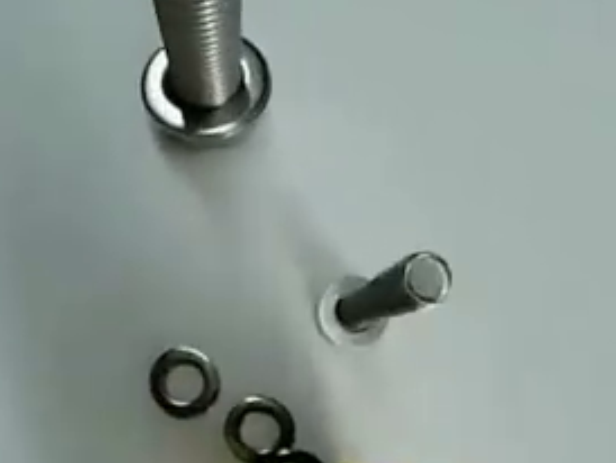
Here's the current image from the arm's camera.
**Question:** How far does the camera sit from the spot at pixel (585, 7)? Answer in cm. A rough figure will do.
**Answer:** Approx. 18 centimeters.

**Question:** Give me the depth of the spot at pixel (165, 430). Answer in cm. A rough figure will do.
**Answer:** Approx. 12 centimeters.

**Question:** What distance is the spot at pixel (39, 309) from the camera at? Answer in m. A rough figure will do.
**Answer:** Approx. 0.12 meters.

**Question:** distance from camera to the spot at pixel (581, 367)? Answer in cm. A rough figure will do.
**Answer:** Approx. 14 centimeters.

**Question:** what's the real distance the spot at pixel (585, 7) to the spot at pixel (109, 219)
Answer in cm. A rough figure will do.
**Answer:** Approx. 22 centimeters.

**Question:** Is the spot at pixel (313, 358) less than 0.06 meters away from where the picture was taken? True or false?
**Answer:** False.

